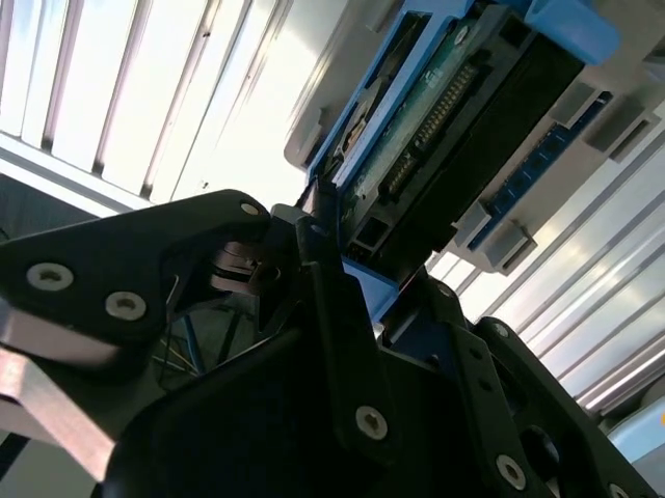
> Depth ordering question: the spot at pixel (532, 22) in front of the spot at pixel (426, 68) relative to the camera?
Yes
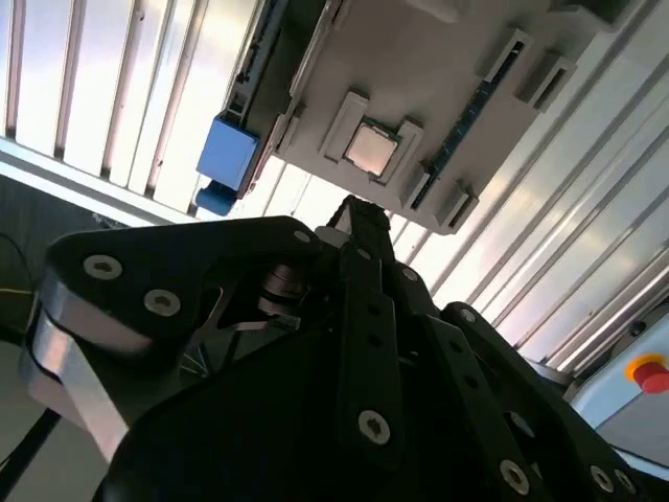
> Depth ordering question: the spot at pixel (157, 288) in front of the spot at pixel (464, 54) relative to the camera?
Yes
